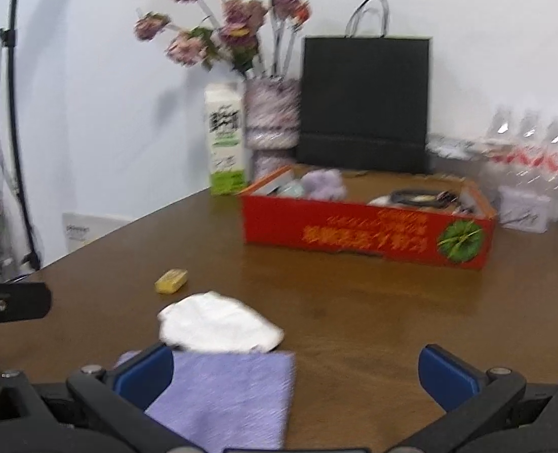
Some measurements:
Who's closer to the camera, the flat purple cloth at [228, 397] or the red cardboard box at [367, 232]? The flat purple cloth
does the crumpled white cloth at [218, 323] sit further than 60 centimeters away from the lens No
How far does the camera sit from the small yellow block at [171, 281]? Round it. Approximately 39 centimeters
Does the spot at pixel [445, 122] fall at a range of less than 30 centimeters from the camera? No
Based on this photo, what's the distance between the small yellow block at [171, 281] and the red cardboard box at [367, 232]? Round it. Approximately 24 centimeters
